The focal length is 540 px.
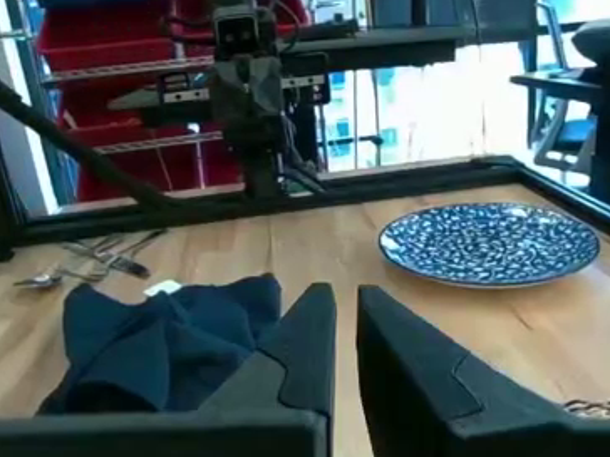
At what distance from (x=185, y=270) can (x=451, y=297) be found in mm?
294

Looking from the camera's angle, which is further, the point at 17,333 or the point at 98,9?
the point at 98,9

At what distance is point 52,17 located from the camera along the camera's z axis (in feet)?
8.279

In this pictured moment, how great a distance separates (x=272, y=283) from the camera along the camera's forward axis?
49.1cm

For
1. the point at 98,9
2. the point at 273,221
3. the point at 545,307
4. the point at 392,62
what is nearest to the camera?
the point at 545,307

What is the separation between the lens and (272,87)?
560mm

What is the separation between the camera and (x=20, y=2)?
292.6cm

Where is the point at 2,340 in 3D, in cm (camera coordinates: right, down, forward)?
(-28.2, 10.4, 50.4)

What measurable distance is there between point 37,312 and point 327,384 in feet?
1.843

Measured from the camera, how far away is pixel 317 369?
0.070 m

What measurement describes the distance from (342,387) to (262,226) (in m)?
0.642

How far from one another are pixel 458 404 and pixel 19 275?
690 millimetres

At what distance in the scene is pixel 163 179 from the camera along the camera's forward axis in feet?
8.483

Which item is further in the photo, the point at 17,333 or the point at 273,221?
the point at 273,221

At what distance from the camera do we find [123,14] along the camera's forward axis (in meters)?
2.518

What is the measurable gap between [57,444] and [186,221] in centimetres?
74.3

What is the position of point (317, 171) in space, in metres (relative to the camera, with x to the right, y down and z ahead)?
(0.019, -0.088, 0.838)

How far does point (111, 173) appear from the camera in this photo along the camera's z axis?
0.726m

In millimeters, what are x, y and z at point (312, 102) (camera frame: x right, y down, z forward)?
(9, -142, 610)

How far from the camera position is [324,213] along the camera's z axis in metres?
0.750

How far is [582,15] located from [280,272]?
3553 millimetres

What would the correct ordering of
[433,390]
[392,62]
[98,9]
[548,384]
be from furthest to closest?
1. [98,9]
2. [392,62]
3. [548,384]
4. [433,390]

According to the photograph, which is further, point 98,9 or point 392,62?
point 98,9
